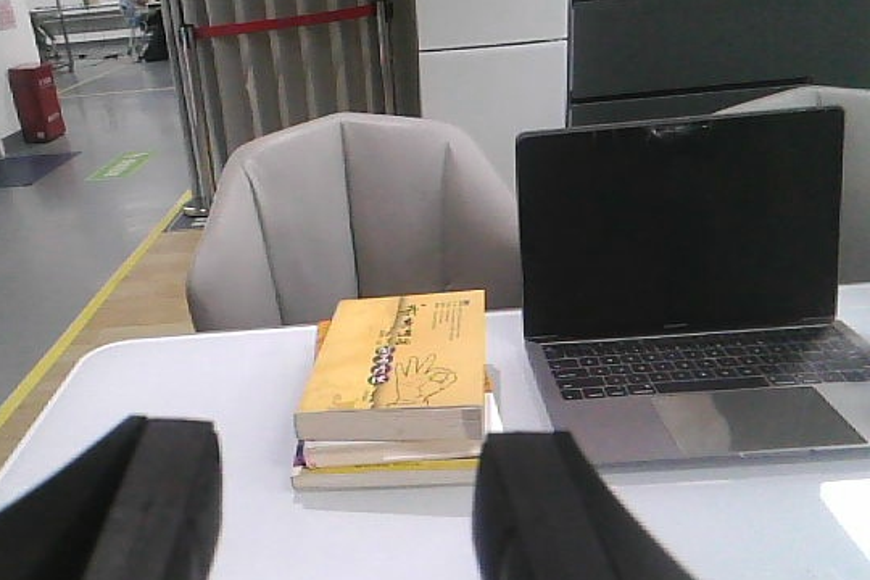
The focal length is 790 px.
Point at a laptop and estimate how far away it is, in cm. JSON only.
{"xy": [685, 335], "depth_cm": 77.4}
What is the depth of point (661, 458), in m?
0.602
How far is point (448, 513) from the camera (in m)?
0.582
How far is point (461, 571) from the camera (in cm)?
52.8
